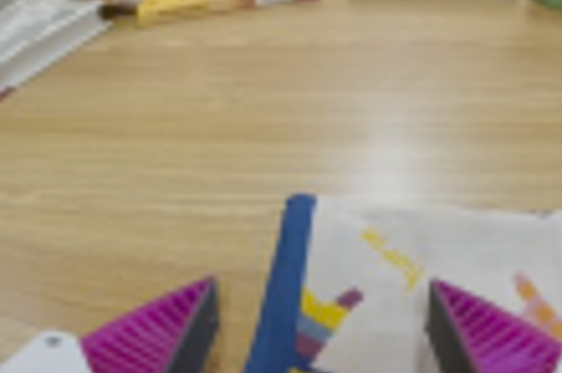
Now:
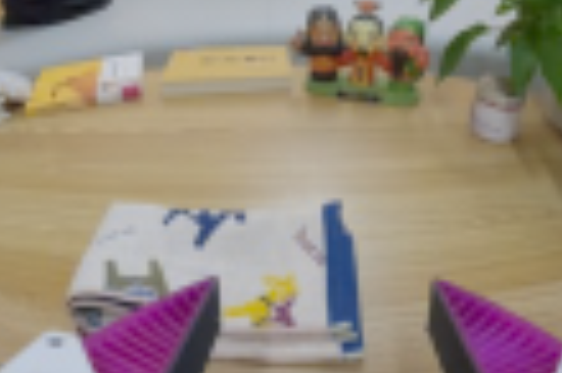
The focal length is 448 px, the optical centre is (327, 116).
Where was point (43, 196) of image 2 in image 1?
[220, 151]
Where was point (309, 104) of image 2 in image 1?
[549, 18]
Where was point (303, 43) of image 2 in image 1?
out of view
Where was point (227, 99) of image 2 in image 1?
[445, 4]
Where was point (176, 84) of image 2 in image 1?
out of view
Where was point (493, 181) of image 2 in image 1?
out of view
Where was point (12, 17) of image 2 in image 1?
out of view
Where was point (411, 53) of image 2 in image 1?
out of view
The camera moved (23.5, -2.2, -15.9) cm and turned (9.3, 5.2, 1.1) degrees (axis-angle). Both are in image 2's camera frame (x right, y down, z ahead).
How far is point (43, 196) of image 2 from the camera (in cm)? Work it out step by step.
Match in image 1: (220, 151)
Lens distortion: too large to triangulate
Depth by eye ≈ 44.3 cm
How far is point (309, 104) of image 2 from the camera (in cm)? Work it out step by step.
Match in image 1: (549, 18)
Lens distortion: too large to triangulate
Depth by eye ≈ 65.2 cm
